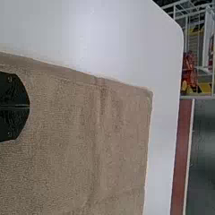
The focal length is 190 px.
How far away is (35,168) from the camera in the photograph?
220 millimetres

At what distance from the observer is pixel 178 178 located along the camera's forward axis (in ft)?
9.12

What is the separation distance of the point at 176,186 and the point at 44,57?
9.704ft

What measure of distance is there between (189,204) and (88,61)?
11.499ft

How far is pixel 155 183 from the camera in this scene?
0.46m

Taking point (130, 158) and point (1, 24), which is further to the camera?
point (130, 158)

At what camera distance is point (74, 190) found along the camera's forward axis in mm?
266

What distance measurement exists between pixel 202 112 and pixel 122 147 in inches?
131.78

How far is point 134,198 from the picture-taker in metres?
0.39

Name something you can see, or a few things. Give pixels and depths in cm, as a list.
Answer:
- towel (52, 151): 23.7 cm

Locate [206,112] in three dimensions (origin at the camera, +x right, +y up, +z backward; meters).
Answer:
(1.727, -0.087, -3.512)

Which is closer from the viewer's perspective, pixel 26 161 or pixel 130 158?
pixel 26 161

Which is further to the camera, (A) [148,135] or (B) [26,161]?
(A) [148,135]

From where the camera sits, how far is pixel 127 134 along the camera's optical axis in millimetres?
360

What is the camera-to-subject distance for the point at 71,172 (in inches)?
10.26

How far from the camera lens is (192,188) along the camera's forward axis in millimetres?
3166

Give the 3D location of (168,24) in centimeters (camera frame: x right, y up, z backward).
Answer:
(14.2, 19.4, -46.1)

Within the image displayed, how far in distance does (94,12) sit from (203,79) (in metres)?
1.94
